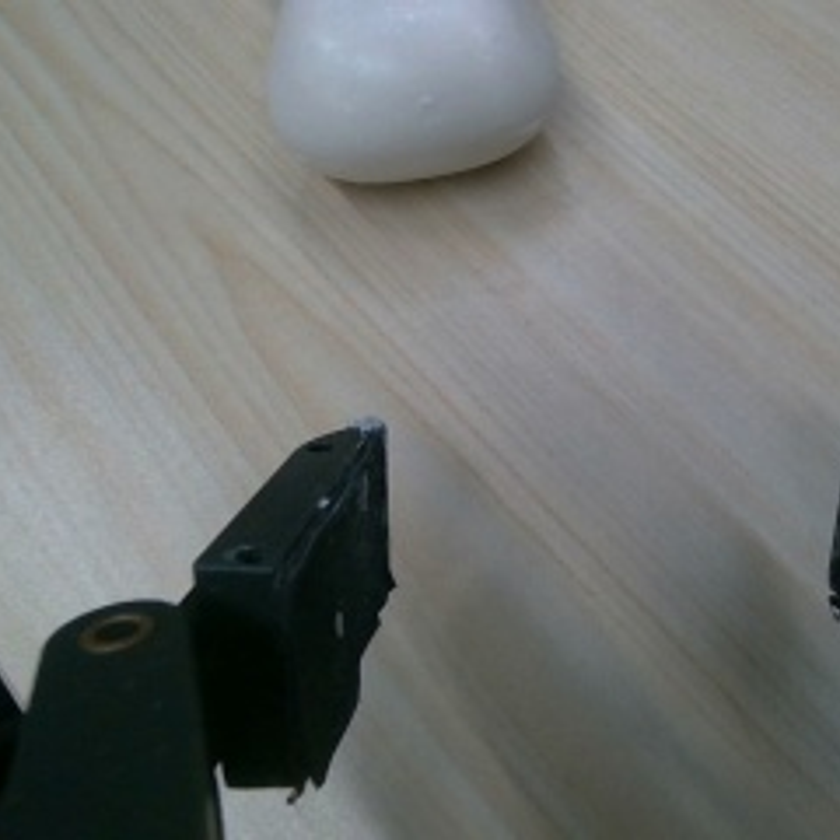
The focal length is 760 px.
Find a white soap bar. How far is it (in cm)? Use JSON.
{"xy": [411, 78], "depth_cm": 12.1}
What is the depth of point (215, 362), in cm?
13.6
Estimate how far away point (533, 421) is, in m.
0.13
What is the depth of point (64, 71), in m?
0.16
